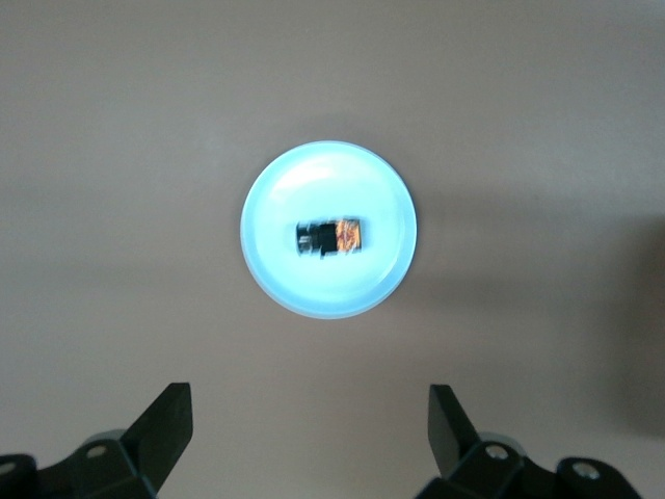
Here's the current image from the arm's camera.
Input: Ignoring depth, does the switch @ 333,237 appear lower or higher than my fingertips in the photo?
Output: higher
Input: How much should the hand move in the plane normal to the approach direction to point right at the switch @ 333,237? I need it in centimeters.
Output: right: 0.7 cm, then up: 5.7 cm
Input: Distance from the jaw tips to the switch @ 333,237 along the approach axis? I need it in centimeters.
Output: roughly 25.8 cm
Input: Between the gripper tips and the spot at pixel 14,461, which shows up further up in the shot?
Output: the gripper tips
